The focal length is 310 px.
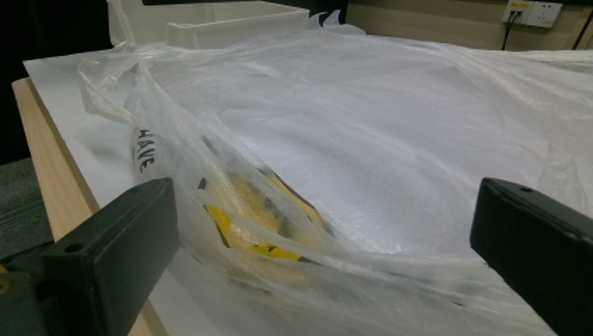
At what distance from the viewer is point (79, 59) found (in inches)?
19.85

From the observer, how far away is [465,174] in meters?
0.244

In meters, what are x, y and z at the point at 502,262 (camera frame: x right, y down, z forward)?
(0.052, 0.024, 0.076)

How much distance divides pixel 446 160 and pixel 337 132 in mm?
101

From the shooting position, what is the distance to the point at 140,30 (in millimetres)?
572

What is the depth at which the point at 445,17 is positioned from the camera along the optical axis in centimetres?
137.7

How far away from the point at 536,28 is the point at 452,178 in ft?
4.429

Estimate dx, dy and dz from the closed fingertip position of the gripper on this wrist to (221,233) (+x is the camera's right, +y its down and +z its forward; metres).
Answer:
(-0.047, 0.027, 0.044)

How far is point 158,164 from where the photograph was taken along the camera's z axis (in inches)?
7.69

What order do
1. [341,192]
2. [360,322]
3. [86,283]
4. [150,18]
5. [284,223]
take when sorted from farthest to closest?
[150,18] → [341,192] → [284,223] → [360,322] → [86,283]

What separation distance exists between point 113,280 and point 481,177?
0.260 metres

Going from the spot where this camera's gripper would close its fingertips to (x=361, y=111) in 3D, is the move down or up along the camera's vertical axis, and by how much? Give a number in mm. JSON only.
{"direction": "up", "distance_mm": 69}

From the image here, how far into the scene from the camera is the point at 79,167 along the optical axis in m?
0.252

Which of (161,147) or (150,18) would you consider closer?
(161,147)

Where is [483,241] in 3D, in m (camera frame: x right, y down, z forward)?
(0.051, 0.020, 0.083)

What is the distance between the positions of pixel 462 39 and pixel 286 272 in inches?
61.76

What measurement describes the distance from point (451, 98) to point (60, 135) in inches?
16.73

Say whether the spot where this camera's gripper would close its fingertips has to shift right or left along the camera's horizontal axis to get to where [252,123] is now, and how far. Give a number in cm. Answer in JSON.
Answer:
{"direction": "left", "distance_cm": 5.4}

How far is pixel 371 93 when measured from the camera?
374 mm

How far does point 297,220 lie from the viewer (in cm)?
17.9

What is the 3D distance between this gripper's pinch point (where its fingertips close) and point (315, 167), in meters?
0.142

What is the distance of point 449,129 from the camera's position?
0.304 meters

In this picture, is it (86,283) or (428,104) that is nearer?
(86,283)

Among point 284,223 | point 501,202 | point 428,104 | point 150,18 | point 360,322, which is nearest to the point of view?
point 501,202

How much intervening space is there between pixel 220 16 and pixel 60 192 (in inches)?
19.68

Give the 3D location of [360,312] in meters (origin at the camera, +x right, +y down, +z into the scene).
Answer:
(0.032, 0.071, 0.149)

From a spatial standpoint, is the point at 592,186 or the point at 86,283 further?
the point at 592,186
